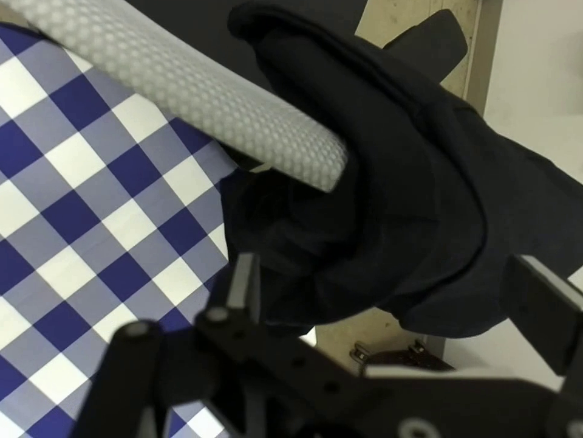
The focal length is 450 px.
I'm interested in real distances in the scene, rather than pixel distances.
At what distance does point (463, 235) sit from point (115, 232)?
1.347 feet

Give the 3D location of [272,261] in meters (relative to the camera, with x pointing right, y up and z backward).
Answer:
(-0.011, -0.024, -0.249)

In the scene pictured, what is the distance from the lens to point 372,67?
0.758 ft

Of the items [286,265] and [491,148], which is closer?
[491,148]

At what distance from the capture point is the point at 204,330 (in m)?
0.110

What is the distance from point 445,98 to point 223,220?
36.5 centimetres

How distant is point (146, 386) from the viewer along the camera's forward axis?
3.53 inches

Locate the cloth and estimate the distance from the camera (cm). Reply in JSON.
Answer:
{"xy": [422, 201], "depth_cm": 18.1}

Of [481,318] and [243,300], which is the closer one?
[243,300]

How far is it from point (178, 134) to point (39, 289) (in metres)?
0.226

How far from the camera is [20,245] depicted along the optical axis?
470mm

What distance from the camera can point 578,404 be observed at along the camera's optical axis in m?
0.077

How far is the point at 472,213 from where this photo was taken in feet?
0.661

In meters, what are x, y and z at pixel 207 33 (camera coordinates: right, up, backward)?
(-0.104, 0.231, -0.555)

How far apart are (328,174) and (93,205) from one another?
1.268 feet

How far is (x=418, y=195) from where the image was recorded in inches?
7.15

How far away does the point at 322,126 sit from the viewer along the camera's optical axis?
207 millimetres

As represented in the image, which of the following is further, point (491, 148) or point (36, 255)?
point (36, 255)
